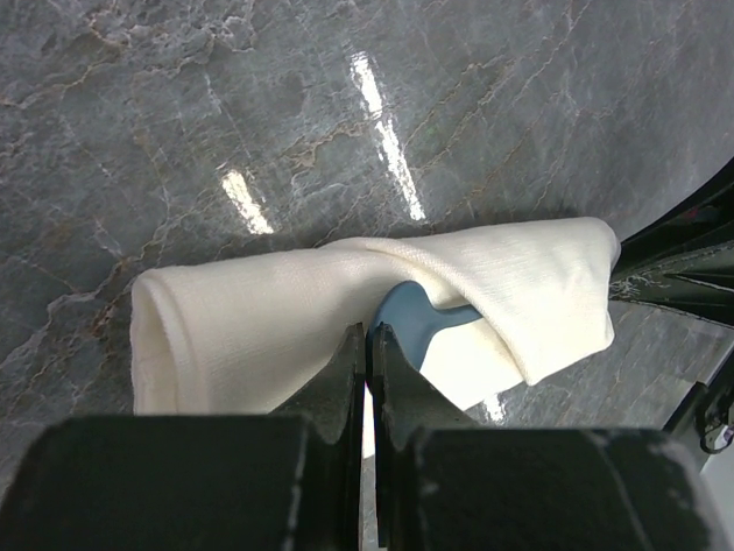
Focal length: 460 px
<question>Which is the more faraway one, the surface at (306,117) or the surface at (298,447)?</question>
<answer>The surface at (306,117) is the more distant one.</answer>
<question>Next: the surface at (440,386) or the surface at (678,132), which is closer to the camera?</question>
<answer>The surface at (440,386) is nearer.</answer>
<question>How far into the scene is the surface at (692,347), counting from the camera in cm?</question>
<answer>Somewhere near 42.0 centimeters.</answer>
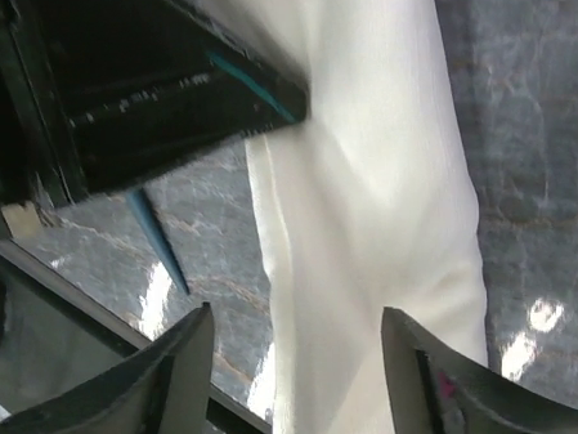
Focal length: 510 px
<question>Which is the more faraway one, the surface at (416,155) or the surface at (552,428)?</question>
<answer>The surface at (416,155) is the more distant one.</answer>
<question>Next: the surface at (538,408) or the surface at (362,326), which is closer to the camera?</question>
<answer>The surface at (538,408) is nearer.</answer>
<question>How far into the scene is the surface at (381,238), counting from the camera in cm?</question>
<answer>Somewhere near 17.5 centimeters.</answer>
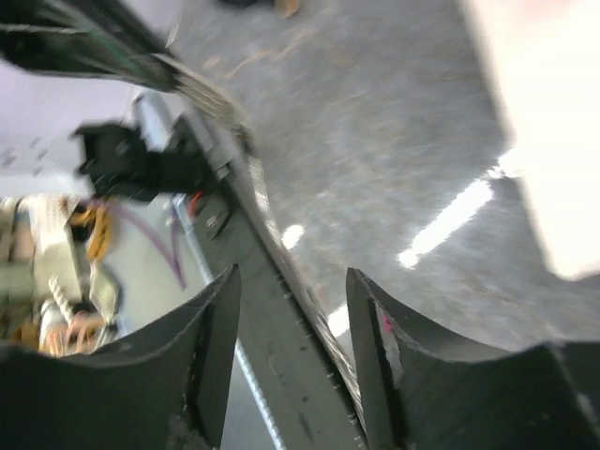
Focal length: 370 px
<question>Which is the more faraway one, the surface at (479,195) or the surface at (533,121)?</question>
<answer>The surface at (479,195) is the more distant one.</answer>
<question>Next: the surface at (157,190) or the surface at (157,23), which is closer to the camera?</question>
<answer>The surface at (157,190) is nearer.</answer>
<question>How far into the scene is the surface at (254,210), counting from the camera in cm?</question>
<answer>Somewhere near 43.1 centimeters.</answer>
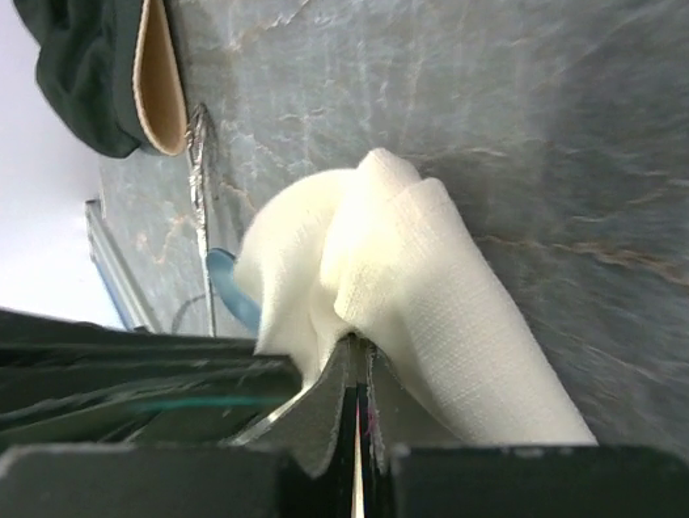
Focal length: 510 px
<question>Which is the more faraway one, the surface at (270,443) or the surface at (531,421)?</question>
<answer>The surface at (531,421) is the more distant one.</answer>
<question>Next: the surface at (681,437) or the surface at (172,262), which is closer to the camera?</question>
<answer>The surface at (681,437) is nearer.</answer>
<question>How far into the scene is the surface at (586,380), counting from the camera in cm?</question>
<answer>Somewhere near 10.5 centimeters.</answer>
